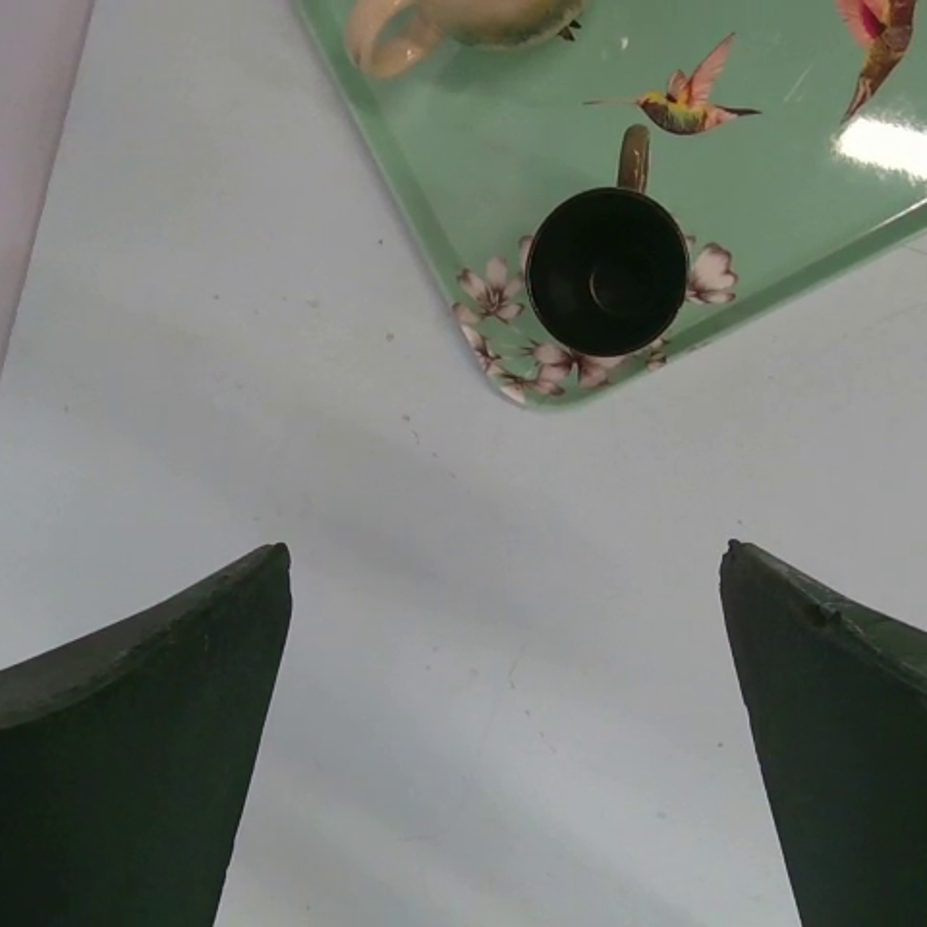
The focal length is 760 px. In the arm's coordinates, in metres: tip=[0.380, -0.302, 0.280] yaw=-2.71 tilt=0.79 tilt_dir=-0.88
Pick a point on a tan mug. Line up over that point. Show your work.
Tan mug: at (479, 29)
Where the gripper would land: (636, 442)
Error right in the picture ≈ -0.063 m
Error up in the picture ≈ 0.189 m
Picture right, in the arm's axes = (cos(yaw), sin(yaw)) = (cos(-2.71), sin(-2.71)) = (-0.908, -0.418)
Picture up, in the arm's axes = (-sin(yaw), cos(yaw)) = (0.418, -0.908)
Move = error right × picture right + error up × picture up = -0.063 × (-0.908, -0.418) + 0.189 × (0.418, -0.908) = (0.136, -0.145) m
Goal = tip + move = (0.380, -0.302) + (0.136, -0.145) = (0.516, -0.447) m
Length of the move = √(0.136² + (-0.145)²) = 0.199 m
Lined up before moving (within 0.02 m)? 0.199 ≥ 0.02, so no
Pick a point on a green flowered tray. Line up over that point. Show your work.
Green flowered tray: at (788, 194)
Where the gripper would land: (636, 442)
Error right in the picture ≈ 0.073 m
Error up in the picture ≈ 0.123 m
Picture right, in the arm's axes = (cos(yaw), sin(yaw)) = (cos(-2.71), sin(-2.71)) = (-0.908, -0.418)
Picture up, in the arm's axes = (-sin(yaw), cos(yaw)) = (0.418, -0.908)
Move = error right × picture right + error up × picture up = 0.073 × (-0.908, -0.418) + 0.123 × (0.418, -0.908) = (-0.015, -0.142) m
Goal = tip + move = (0.380, -0.302) + (-0.015, -0.142) = (0.365, -0.444) m
Length of the move = √((-0.015)² + (-0.142)²) = 0.143 m
Lined up before moving (within 0.02 m)? 0.143 ≥ 0.02, so no
